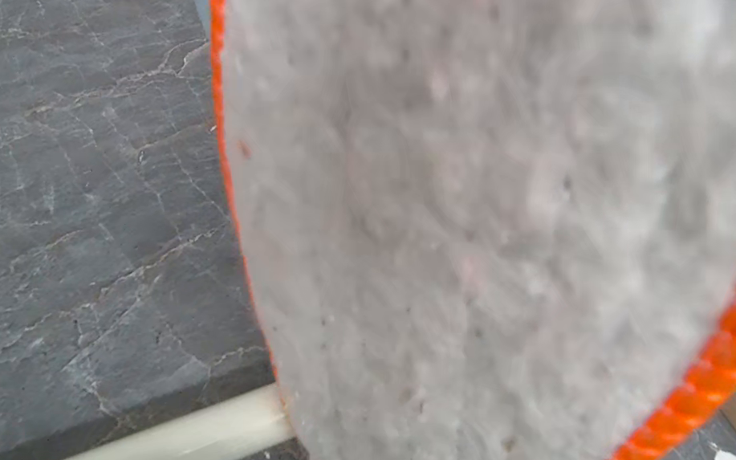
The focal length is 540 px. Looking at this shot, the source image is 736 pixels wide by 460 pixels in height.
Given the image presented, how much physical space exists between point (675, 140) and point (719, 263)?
0.036ft

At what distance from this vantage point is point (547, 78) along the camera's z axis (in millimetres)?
45

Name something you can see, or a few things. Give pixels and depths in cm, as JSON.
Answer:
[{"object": "grey felt insole", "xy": [502, 167], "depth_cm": 5.1}]

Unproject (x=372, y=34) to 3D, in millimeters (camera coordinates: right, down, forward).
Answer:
(1, -18, 53)

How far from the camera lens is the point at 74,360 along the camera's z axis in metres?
0.16

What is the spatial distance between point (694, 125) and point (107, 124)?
215 millimetres

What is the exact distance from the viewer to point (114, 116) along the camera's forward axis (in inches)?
8.54

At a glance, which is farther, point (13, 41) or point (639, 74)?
point (13, 41)

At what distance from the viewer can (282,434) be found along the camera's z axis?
126 mm

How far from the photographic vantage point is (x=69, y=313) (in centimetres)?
16.5

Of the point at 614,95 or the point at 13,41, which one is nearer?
the point at 614,95

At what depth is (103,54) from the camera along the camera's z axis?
0.24m

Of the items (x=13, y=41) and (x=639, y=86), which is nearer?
(x=639, y=86)

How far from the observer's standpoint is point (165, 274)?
0.17m

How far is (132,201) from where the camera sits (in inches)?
7.53

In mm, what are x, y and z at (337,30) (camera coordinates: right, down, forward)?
(-3, -19, 55)

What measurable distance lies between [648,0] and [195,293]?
15.4 centimetres
